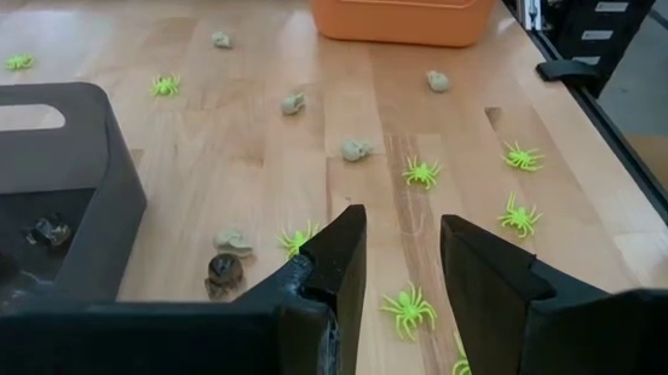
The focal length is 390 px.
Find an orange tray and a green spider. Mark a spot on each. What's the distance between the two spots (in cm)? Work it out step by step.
Orange tray: at (413, 7), depth ≈ 38.7 cm
Green spider: at (409, 307), depth ≈ 22.0 cm
Difference across the image ≈ 23.5 cm
Depth difference = 38.7 - 22.0 = 16.7 cm
Straight-line distance = √(difference across the image² + depth difference²) = √(23.5² + 16.7²) = 28.8 cm
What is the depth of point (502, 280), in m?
0.068
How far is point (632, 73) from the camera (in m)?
1.973
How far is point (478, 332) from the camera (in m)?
0.081
